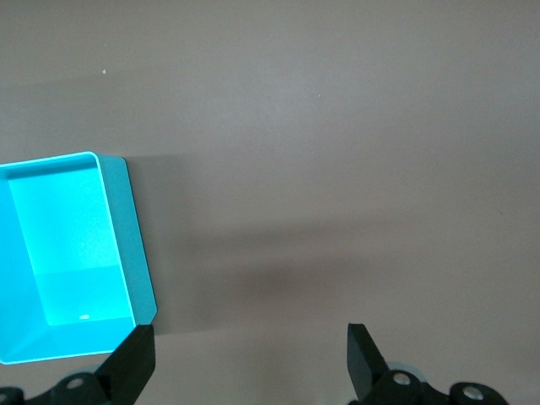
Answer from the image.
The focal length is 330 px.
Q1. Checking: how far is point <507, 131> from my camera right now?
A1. About 54.4 cm.

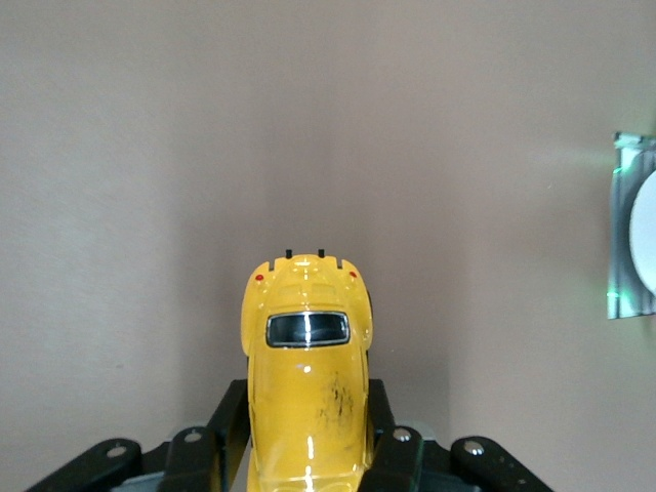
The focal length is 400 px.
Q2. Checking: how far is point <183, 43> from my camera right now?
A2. About 25.8 cm.

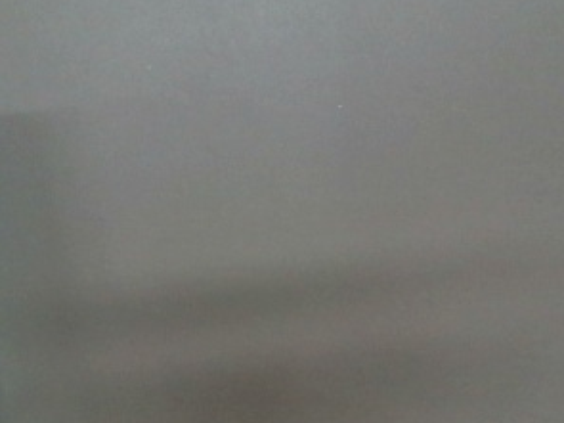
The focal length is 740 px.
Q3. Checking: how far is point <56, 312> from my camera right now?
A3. About 58.8 cm.

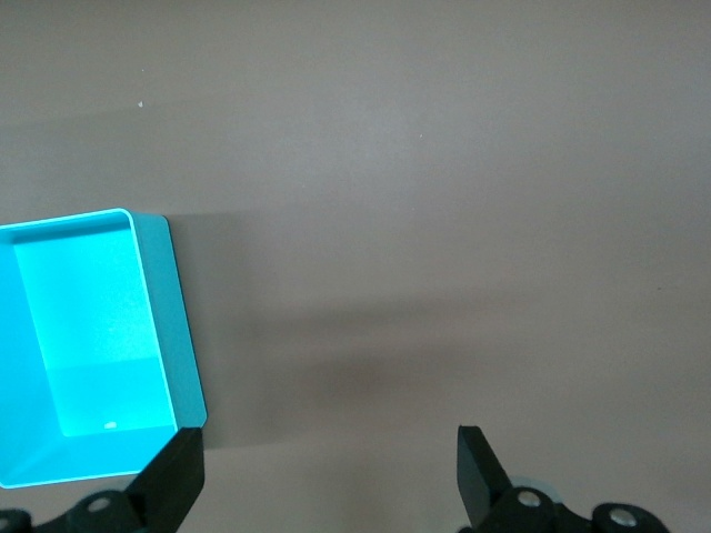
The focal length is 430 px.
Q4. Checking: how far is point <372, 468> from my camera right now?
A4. About 62.8 cm.

